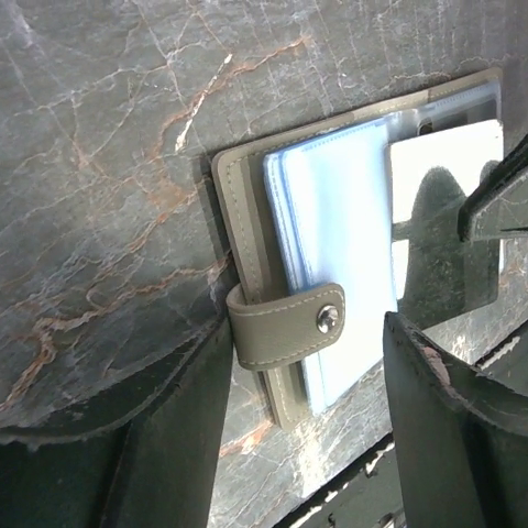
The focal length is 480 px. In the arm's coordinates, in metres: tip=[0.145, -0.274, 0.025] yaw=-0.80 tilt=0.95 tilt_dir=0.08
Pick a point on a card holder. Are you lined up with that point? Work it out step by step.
Card holder: pixel (288, 325)
Where the gripper would land if lowered vertically: (304, 324)
Gap right in the picture ≈ -0.006 m
Gap up in the picture ≈ 0.002 m
Picture right, in the arm's axes = (cos(yaw), sin(yaw)) = (cos(-0.80), sin(-0.80)) = (0.697, -0.717)
Picture up, in the arm's axes = (-sin(yaw), cos(yaw)) = (0.717, 0.697)
Move = gap right * picture right + gap up * picture up = -0.006 * (0.697, -0.717) + 0.002 * (0.717, 0.697) = (-0.003, 0.006) m
Goal = tip + move = (0.145, -0.274) + (-0.003, 0.006) = (0.142, -0.268) m
Length of the move = sqrt((-0.003)^2 + 0.006^2) = 0.007 m
Lined up (within 0.02 m)? 0.007 < 0.02, so yes
